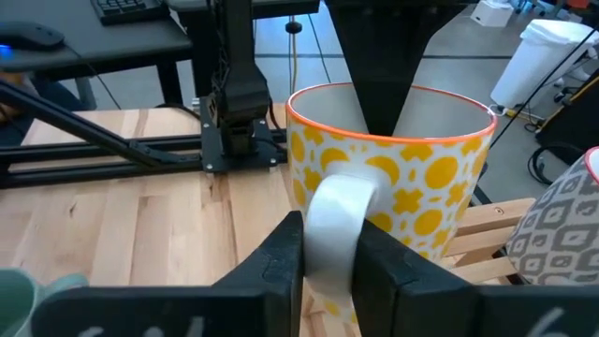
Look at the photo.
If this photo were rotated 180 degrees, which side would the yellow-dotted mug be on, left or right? left
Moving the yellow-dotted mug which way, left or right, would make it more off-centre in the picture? right
